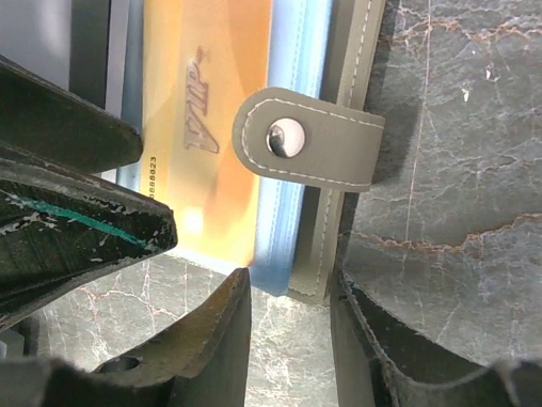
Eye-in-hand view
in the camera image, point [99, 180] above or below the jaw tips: above
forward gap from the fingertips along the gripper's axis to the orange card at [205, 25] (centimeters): 5.7
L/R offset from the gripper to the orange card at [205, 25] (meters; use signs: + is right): -0.026
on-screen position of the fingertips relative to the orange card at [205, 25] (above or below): below
